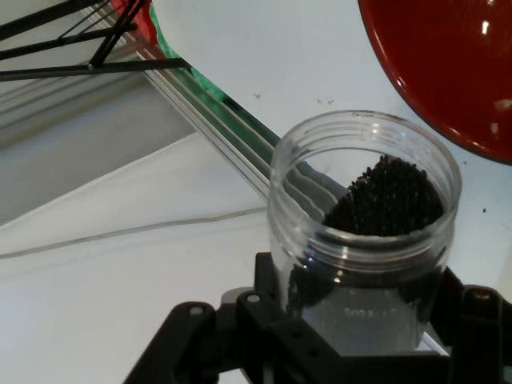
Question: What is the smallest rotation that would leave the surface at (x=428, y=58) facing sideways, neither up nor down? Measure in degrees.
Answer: 17 deg

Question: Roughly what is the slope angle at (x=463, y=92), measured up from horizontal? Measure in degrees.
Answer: 77 deg

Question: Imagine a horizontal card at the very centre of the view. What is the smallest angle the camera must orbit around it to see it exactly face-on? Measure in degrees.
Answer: 73 deg

